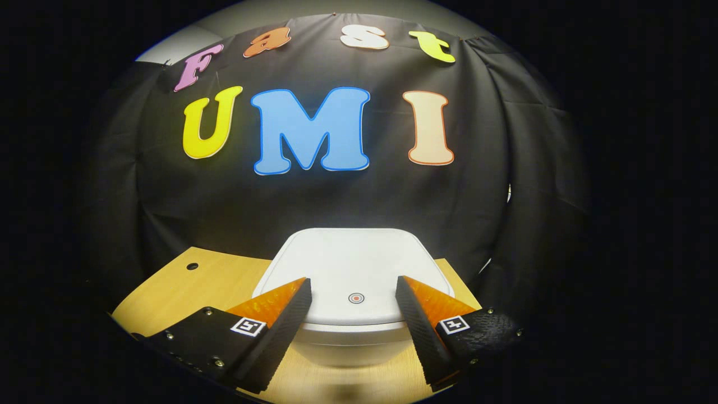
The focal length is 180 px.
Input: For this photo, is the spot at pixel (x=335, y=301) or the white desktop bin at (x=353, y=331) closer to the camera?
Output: The white desktop bin at (x=353, y=331).
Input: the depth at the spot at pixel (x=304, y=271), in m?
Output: Around 0.192 metres.
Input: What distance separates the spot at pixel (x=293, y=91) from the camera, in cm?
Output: Around 41.5 centimetres.
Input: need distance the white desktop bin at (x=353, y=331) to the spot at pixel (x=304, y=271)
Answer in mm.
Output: Around 100 millimetres.
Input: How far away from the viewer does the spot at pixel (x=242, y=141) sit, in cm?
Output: Around 44.8 centimetres.
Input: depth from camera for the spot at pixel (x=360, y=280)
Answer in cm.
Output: Around 17.9 centimetres.
